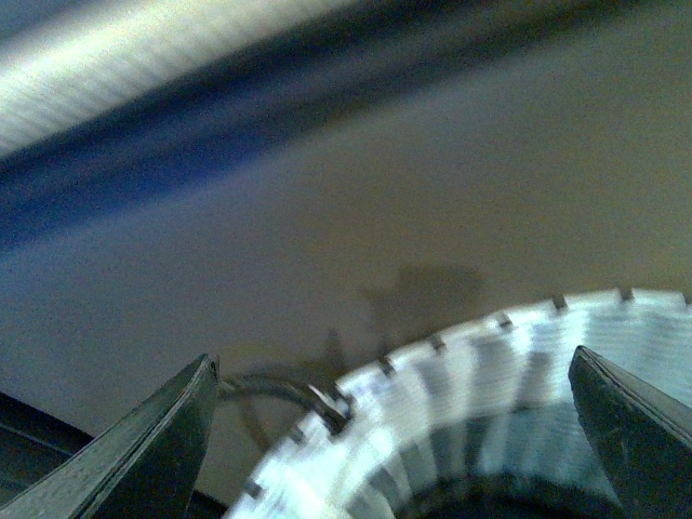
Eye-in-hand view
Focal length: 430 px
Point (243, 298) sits 24 cm from the camera.
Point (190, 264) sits 21 cm from the camera.
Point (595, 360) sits 9 cm from the camera.
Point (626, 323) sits 25 cm from the camera.
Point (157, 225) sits 19 cm from the camera.
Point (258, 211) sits 20 cm from the camera.
